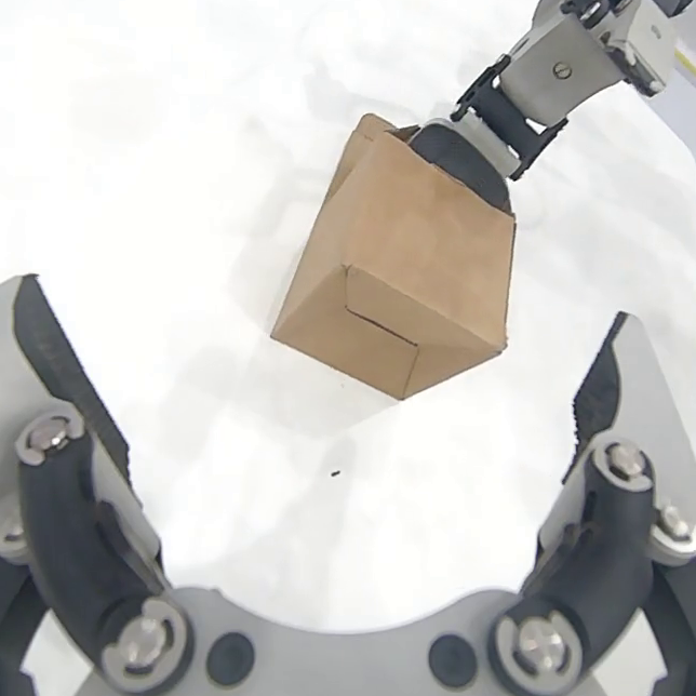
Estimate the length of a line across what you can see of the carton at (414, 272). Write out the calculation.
Real span ~ 13.3 cm
Endpoints: (369, 384), (467, 142)
Span in the image = sqrt((467 - 369)**2 + (384 - 142)**2) = 261 px
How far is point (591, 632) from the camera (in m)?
0.063
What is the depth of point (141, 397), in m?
0.214
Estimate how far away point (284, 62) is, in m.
0.346
